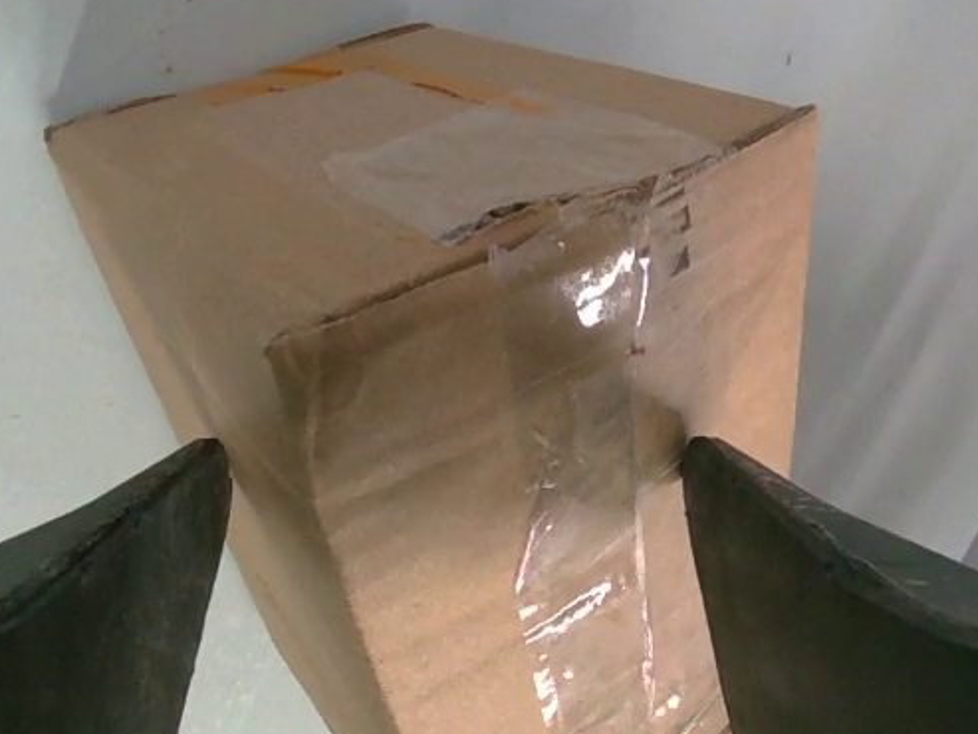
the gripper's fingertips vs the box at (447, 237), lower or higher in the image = lower
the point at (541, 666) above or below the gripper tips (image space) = below
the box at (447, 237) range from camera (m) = 0.11
